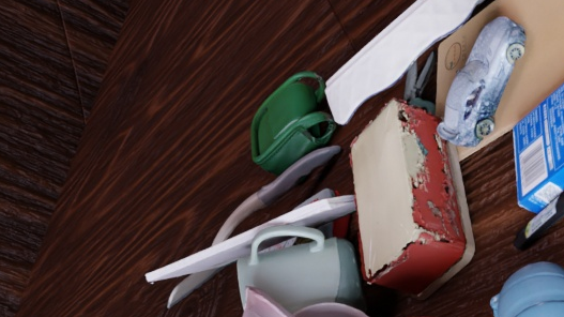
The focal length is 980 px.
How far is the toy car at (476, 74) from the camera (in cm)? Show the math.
Edges: (508, 17), (456, 144)
Actual size ≈ 12.2 cm
Apparent size = sqrt((508 - 456)^2 + (144 - 17)^2) = 137 px
Depth = focal length * actual size / apparent size = 980 * 12.2 / 137 = 87.3 cm
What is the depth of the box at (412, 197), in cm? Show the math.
Edges: (401, 99), (422, 297)
Actual size ≈ 17.8 cm
Apparent size = sqrt((422 - 401)^2 + (297 - 99)^2) = 199 px
Depth = focal length * actual size / apparent size = 980 * 17.8 / 199 = 87.7 cm
